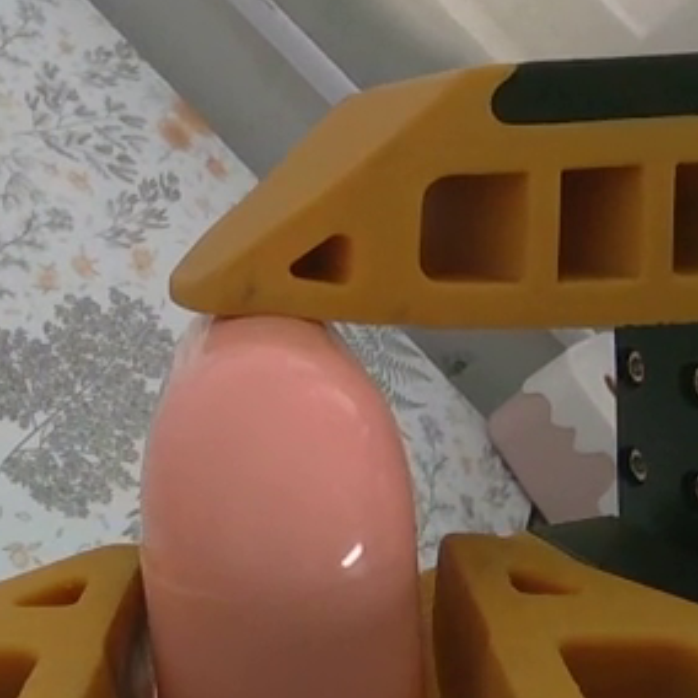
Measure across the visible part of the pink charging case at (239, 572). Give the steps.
Actual size ~ 2.0 cm
Edges: (144, 578), (417, 561)
Apparent size = sqrt((417 - 144)**2 + (578 - 561)**2) = 274 px
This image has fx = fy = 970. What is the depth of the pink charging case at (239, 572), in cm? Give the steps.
Distance from the camera = focal length * actual size / apparent size = 970 * 2.0 / 274 = 7.1 cm
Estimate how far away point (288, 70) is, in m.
0.820
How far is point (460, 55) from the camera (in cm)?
77.3
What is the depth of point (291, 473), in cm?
6.7
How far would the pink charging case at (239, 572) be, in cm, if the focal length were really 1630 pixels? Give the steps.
Distance from the camera = focal length * actual size / apparent size = 1630 * 2.0 / 274 = 11.9 cm
